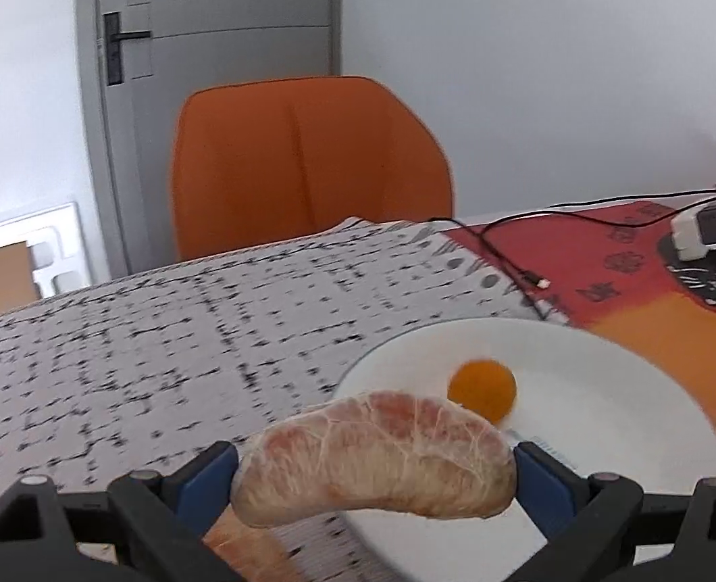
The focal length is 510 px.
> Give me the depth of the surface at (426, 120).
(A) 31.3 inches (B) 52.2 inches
(B)
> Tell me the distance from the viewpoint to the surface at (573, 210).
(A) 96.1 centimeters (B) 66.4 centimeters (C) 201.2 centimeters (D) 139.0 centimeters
(B)
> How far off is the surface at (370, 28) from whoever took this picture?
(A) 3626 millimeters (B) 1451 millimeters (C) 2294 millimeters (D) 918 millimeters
(B)
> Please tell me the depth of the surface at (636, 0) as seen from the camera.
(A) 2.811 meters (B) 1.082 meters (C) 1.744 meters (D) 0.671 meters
(D)
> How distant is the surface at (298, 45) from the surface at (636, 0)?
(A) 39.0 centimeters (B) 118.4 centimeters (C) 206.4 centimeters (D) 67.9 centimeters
(B)
